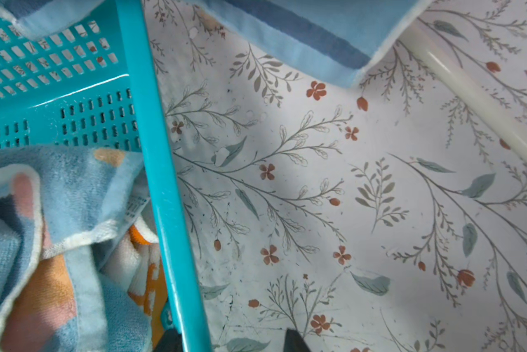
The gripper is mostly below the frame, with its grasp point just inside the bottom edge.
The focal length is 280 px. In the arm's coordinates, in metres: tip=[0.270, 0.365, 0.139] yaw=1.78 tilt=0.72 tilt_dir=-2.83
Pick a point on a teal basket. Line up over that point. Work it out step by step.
Teal basket: at (164, 161)
Spot straight below the gripper: (247, 301)
Gap right in the image ≈ -0.032 m
Gap up in the image ≈ 0.067 m
Image right, in the arm's axes = (cos(yaw), sin(yaw)) = (cos(1.78), sin(1.78)) = (-0.208, 0.978)
Image up, in the arm's axes = (-sin(yaw), cos(yaw)) = (-0.978, -0.208)
Move = gap right × image right + gap up × image up = -0.032 × (-0.208, 0.978) + 0.067 × (-0.978, -0.208) = (-0.059, -0.045) m
New position = tip + move = (0.270, 0.365) + (-0.059, -0.045) = (0.211, 0.320) m
Distance to move = √((-0.059)² + (-0.045)²) = 0.074 m
Lined up before moving (within 0.02 m)? 0.074 ≥ 0.02, so no
